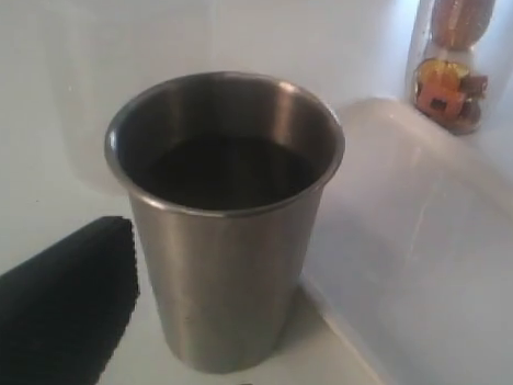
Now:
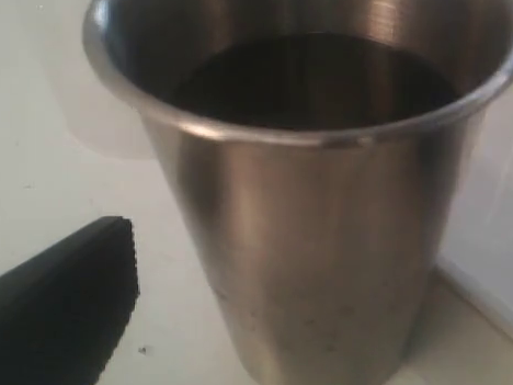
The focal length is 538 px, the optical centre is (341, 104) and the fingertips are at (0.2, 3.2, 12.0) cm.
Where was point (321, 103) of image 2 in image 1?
[237, 181]
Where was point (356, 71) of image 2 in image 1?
[264, 160]
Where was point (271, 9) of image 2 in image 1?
[210, 120]
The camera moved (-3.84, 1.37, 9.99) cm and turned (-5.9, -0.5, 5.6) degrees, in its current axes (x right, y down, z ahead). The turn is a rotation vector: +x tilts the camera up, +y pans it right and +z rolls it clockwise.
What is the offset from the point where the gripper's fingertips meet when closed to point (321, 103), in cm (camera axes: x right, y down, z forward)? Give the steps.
In image 1: (237, 181)
Lens distortion: small
Corrected for the turn = (237, 181) rotated by (5.9, 0.5, -5.6) degrees = (248, 135)
Shift in x = 248 − 321 = -73 px
Pixels from centre = 248 − 341 = -93 px
Depth = (focal length × move right − pixels from centre × move ahead) / shift = (538 × (-3.84) − (-93) × 9.99) / (-73) = (-2065.92 − (-929.07)) / (-73) = -1136.85 / (-73) = 15.6 cm
Right of the camera = (x − centre x) × depth / focal length = (321 − 341) × 15.6 / 538 = -0.6 cm
Down from the camera = (y − centre y) × depth / focal length = (103 − 104) × 15.6 / 538 = 0.0 cm
From the fingertips = (right, down, depth) − fingertips = (-0.6, 0.0, 15.6) − (0.2, 3.2, 12.0) = (-0.8, -3.2, 3.6) cm
Is that point where the fingertips would close? no
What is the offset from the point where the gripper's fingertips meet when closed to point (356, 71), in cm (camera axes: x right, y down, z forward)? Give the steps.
In image 1: (264, 160)
Lens distortion: small
Corrected for the turn = (264, 160) rotated by (5.9, 0.5, -5.6) degrees = (272, 111)
Shift in x = 272 − 356 = -84 px
Pixels from centre = 272 − 341 = -69 px
Depth = (focal length × move right − pixels from centre × move ahead) / shift = (538 × (-3.84) − (-69) × 9.99) / (-84) = (-2065.92 − (-689.31)) / (-84) = -1376.61 / (-84) = 16.4 cm
Right of the camera = (x − centre x) × depth / focal length = (356 − 341) × 16.4 / 538 = 0.5 cm
Down from the camera = (y − centre y) × depth / focal length = (71 − 104) × 16.4 / 538 = -1.0 cm
From the fingertips = (right, down, depth) − fingertips = (0.5, -1.0, 16.4) − (0.2, 3.2, 12.0) = (0.3, -4.2, 4.4) cm
Is that point where the fingertips would close? no
